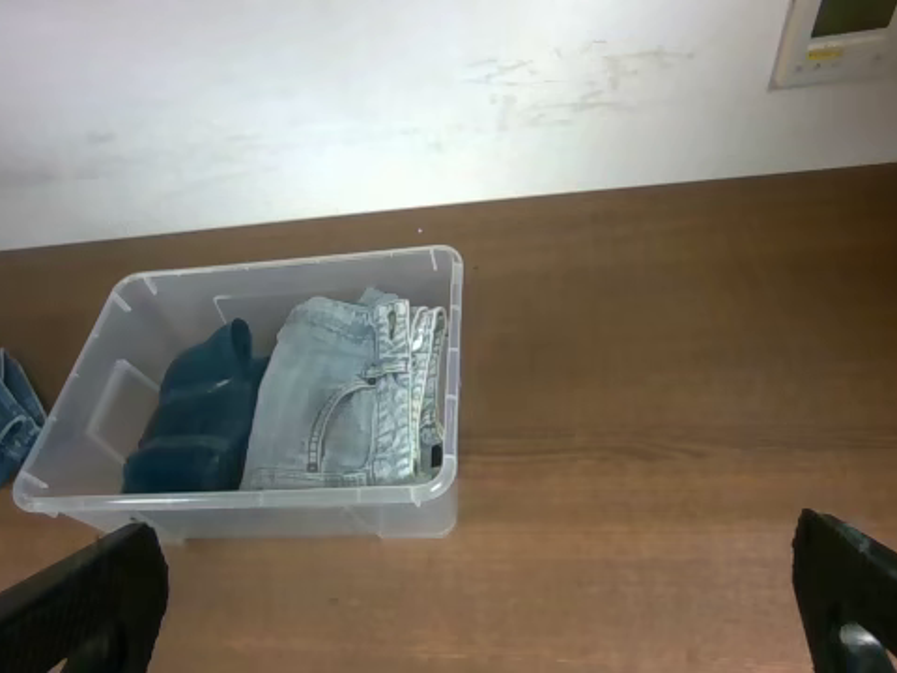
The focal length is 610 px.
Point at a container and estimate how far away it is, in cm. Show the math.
Position in the image: (165, 309)
Edge pixels: (236, 267), (240, 536)
Size in pixels = sqrt((240 - 236)^2 + (536 - 267)^2) = 269 px
Real size ≈ 28.4 cm
Distance from the camera = focal length * real size / size in pixels = 610 * 28.4 / 269 = 64.4 cm
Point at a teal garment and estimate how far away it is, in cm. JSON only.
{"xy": [189, 457], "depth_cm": 59.6}
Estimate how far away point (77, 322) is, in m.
0.85
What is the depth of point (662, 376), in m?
0.65
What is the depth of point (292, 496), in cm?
48.6
